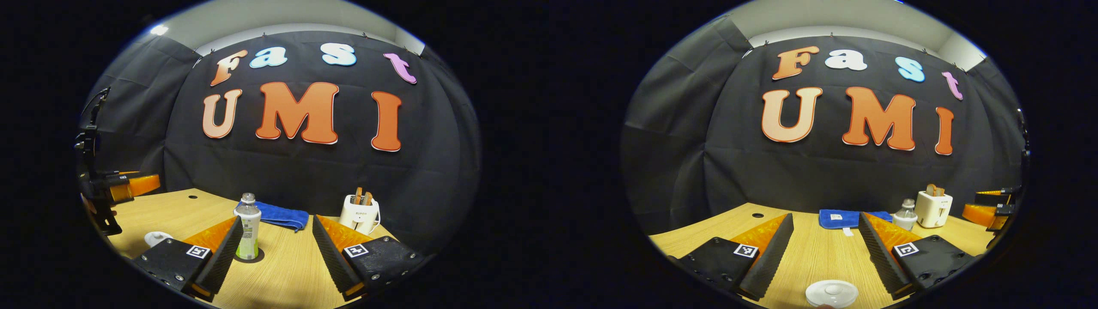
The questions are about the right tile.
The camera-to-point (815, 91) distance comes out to 0.600 meters.
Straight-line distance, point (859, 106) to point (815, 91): 0.229 meters.
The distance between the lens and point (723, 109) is 0.559 meters.
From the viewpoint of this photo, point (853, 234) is 0.446 meters away.
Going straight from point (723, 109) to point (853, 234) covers 0.921 meters.
